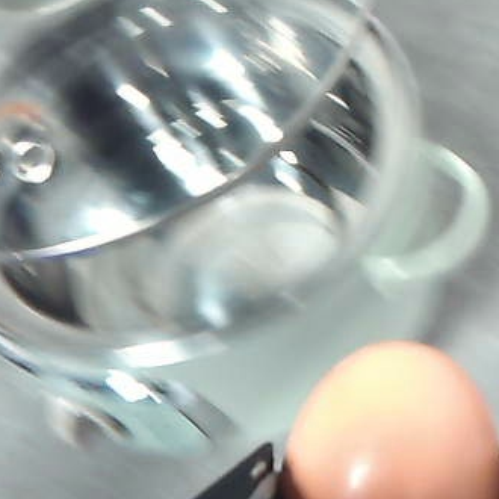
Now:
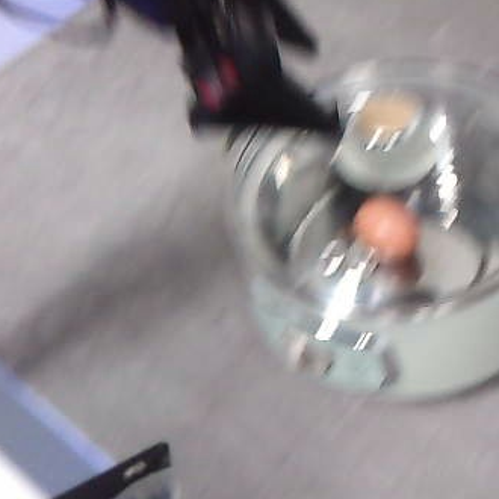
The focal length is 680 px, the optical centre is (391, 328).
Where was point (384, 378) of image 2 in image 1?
[210, 432]
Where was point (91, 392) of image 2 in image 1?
out of view
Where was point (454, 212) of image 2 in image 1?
[292, 171]
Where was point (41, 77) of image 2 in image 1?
out of view
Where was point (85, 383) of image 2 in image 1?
out of view
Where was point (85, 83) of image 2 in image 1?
out of view
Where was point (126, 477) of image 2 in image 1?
on the gripper
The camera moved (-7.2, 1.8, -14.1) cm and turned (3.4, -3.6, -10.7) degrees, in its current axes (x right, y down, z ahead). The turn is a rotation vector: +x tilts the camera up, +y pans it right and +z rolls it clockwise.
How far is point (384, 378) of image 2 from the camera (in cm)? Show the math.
In image 1: (210, 432)
Lens distortion: small
With the camera's turn undone = (210, 432) rotated by (-3.4, 3.6, 10.7) degrees = (234, 440)
Shift in x = 234 - 384 = -150 px
Pixels from centre = 234 - 391 = -157 px
Depth = (focal length · move right - pixels from centre · move ahead) / shift = (680 · (-7.2) - (-157) · (-14.1)) / (-150) = (-4896 - 2213.7) / (-150) = -7109.7 / (-150) = 47.4 cm
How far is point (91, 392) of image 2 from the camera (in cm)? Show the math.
In image 1: out of view, so can't triangulate
Estimated depth ≈ 56.5 cm
